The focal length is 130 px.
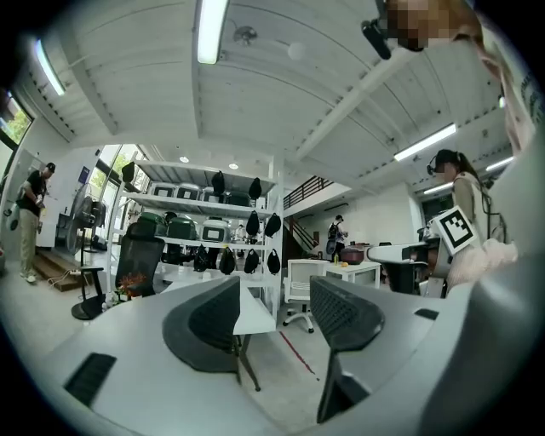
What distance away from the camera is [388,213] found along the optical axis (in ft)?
10.756

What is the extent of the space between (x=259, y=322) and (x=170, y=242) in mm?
1150

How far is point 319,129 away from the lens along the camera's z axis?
1782 millimetres

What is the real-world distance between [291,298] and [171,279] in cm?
130.8

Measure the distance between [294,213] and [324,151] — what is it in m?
3.760

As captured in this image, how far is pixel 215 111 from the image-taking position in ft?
5.039

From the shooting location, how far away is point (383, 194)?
11.407 feet

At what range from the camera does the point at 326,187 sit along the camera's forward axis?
4461 mm

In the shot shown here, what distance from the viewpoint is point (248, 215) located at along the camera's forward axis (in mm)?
1768

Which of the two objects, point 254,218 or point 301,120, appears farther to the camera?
point 301,120

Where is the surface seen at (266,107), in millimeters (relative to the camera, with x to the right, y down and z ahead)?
(-142, -1605, 1548)

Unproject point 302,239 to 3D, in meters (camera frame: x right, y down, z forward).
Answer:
(1.125, 0.951, 5.262)

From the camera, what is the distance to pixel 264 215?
1.668 m

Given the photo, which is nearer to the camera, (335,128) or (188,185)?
(188,185)

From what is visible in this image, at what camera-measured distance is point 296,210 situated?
5.779 meters

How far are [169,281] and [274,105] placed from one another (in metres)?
2.561

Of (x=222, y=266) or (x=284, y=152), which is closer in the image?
(x=222, y=266)

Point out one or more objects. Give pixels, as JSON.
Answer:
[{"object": "pedestal fan", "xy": [86, 217]}]
